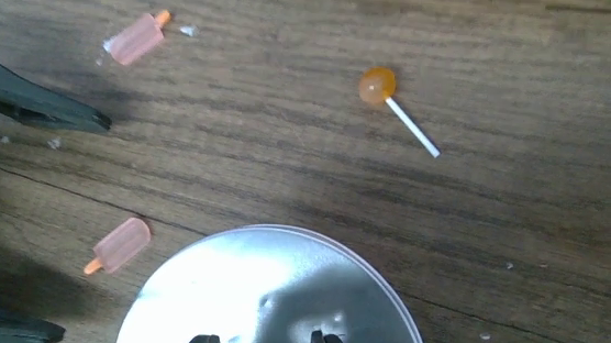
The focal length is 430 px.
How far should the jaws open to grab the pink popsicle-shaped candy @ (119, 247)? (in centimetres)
Best guess: 1.5 cm.
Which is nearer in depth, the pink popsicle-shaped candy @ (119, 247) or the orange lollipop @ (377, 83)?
Going with the orange lollipop.
